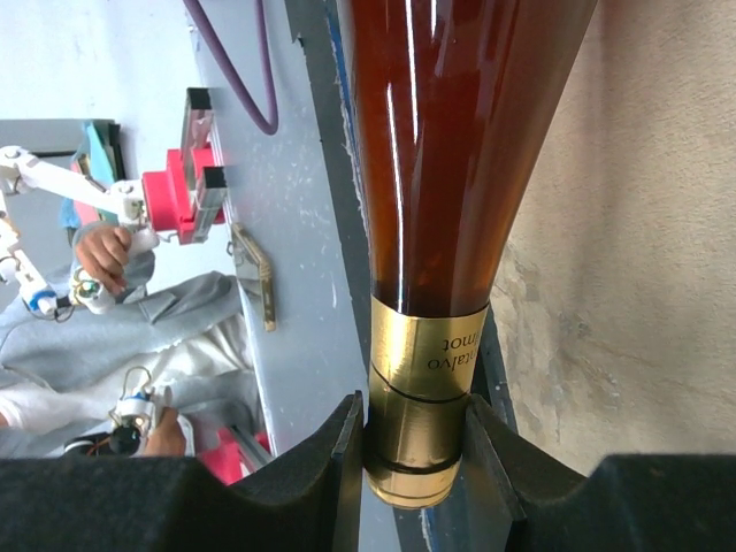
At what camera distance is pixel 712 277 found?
0.109m

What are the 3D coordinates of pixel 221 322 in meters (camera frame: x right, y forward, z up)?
(-0.298, 1.066, -0.096)

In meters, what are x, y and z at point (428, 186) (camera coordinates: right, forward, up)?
(0.012, 0.096, 0.017)

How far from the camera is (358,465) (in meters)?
0.114

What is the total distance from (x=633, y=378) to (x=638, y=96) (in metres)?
0.078

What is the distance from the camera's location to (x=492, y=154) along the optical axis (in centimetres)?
9.2

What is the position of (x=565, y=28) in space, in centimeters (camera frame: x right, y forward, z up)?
(3.5, 8.5, 4.4)

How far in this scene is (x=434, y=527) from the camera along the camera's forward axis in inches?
10.43

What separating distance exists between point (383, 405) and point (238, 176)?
518 millimetres

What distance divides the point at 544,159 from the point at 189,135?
2.335ft

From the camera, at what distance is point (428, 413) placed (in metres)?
0.121

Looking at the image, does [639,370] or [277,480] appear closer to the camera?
[277,480]

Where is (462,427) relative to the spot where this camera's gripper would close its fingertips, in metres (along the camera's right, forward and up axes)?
(0.010, -0.019, -0.001)

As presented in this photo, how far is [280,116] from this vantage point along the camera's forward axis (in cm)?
40.3

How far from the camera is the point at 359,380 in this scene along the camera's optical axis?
333mm

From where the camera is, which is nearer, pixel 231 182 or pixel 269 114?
pixel 269 114

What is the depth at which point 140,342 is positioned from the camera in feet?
3.323

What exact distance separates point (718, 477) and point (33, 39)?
100.27 inches

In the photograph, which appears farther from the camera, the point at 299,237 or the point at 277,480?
the point at 299,237

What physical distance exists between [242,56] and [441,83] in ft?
1.474

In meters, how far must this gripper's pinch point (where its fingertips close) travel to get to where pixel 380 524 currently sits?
0.243

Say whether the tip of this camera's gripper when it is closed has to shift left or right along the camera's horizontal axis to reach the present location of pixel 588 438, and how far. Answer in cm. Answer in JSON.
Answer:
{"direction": "right", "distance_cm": 5.8}

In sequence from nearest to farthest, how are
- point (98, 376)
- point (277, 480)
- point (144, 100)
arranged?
point (277, 480)
point (98, 376)
point (144, 100)

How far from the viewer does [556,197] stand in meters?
0.153

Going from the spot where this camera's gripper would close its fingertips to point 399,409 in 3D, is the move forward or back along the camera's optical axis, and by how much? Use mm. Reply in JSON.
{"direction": "back", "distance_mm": 22}

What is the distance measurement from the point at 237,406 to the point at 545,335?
958 millimetres

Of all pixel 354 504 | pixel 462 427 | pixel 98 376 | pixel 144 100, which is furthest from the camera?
pixel 144 100
